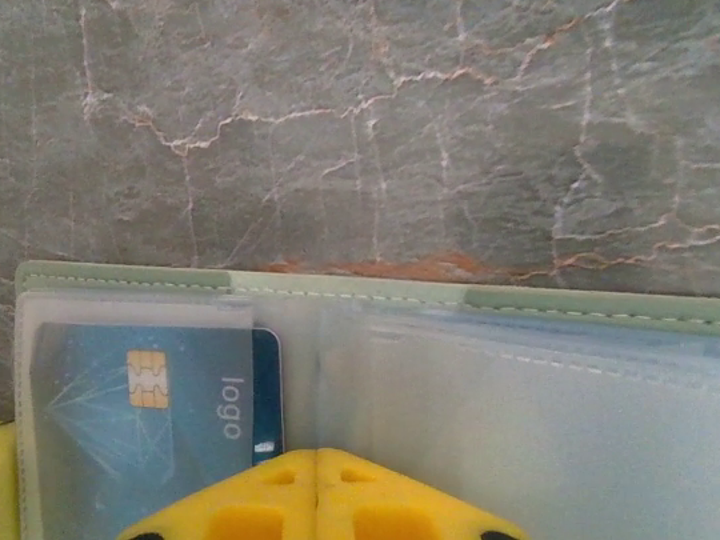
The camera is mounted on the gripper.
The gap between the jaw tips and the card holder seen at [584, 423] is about 1.8 inches.
